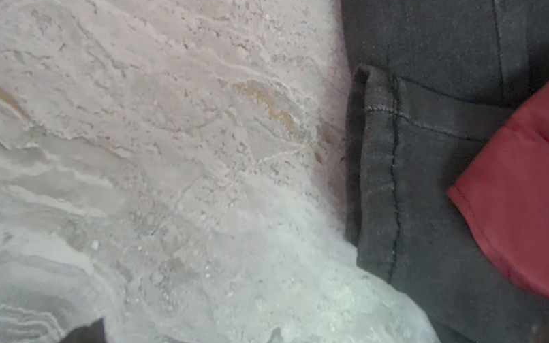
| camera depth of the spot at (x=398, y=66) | 191 mm |
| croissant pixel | can't see any croissant |
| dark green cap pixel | not in view |
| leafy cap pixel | not visible |
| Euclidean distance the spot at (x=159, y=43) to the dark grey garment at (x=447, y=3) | 120 mm |
